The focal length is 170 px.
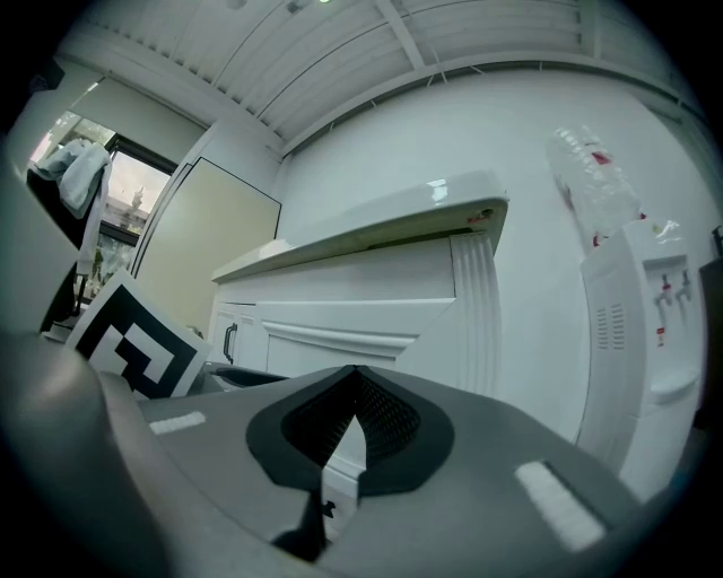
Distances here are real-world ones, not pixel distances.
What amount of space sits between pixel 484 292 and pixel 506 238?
21.60 inches

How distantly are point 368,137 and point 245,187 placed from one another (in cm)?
116.3

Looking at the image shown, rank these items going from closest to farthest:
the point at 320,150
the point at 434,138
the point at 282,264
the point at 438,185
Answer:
the point at 438,185 → the point at 282,264 → the point at 434,138 → the point at 320,150

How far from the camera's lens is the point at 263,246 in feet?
1.261

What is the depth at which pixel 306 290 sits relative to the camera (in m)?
0.328

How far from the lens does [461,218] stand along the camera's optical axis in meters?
0.179

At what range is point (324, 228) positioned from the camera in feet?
0.878

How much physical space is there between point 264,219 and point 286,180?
702 millimetres

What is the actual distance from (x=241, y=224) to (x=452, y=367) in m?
1.600

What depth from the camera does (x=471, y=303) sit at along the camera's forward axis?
180 millimetres

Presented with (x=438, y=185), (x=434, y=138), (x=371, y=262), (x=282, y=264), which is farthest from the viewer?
(x=434, y=138)

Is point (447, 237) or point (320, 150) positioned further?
point (320, 150)

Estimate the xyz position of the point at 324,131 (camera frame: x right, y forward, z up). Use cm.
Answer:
(-44.9, 160.4, 186.1)

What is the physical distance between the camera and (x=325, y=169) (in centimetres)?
128.4

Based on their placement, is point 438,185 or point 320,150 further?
point 320,150

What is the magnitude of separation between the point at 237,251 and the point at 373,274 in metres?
1.323

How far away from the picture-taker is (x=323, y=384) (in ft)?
0.270

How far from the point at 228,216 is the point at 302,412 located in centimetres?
157.9

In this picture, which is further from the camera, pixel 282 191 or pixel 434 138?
pixel 282 191

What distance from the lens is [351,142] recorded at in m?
1.214

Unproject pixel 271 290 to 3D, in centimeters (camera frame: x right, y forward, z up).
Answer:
(-22.6, 39.7, -1.0)

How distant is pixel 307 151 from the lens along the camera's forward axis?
5.442 ft

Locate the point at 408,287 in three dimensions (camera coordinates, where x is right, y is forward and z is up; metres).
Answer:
(0.062, 0.226, -0.001)
